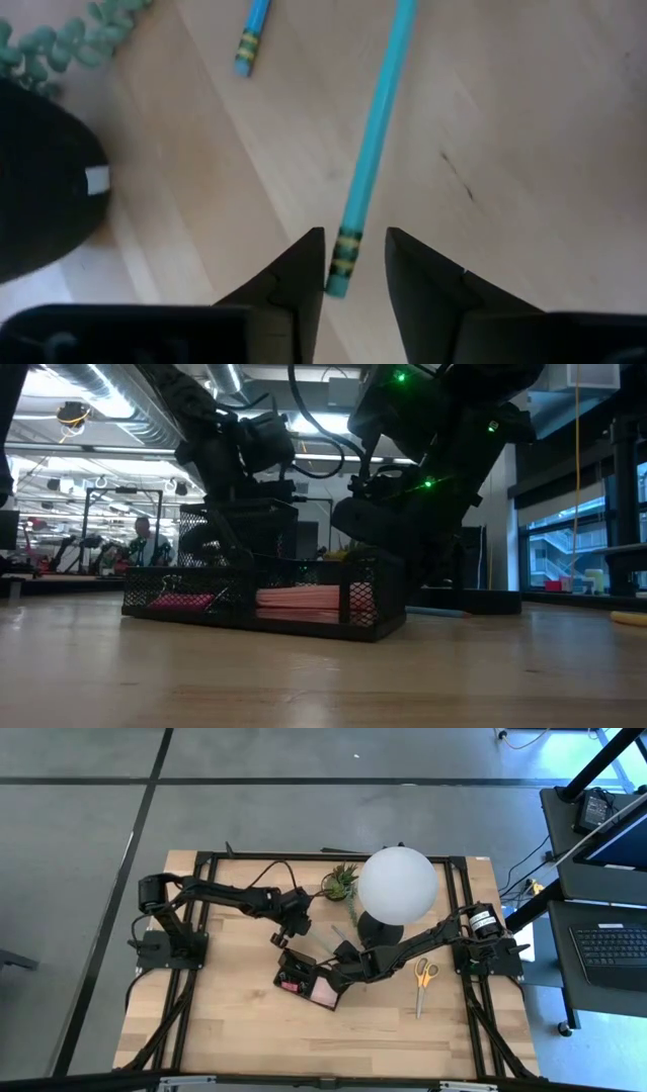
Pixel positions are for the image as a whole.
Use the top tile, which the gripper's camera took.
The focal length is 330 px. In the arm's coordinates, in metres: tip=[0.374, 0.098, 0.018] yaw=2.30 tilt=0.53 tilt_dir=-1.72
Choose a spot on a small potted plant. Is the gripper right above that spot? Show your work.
Small potted plant: at (61, 45)
Going straight down, the gripper lands at: (373, 235)
Offset right in the image ≈ -0.148 m
Offset up in the image ≈ 0.091 m
Image right, in the arm's axes = (cos(yaw), sin(yaw)) = (cos(2.30), sin(2.30)) = (-0.666, 0.746)
Image up, in the arm's axes = (-sin(yaw), cos(yaw)) = (-0.746, -0.666)
Move = offset right × image right + offset up × image up = -0.148 × (-0.666, 0.746) + 0.091 × (-0.746, -0.666) = (0.031, -0.171) m
Goal = tip + move = (0.374, 0.098) + (0.031, -0.171) = (0.405, -0.073) m
Length of the move = √(0.031² + (-0.171)²) = 0.174 m
Lined up (within 0.02 m)? 0.174 ≥ 0.02, so no
